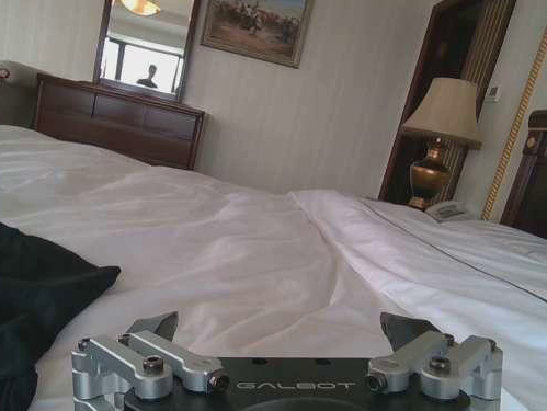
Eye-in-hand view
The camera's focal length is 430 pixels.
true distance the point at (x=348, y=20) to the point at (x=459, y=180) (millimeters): 1713
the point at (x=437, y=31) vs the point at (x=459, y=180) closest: point at (x=459, y=180)
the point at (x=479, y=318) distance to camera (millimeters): 522
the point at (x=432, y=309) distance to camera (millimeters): 567
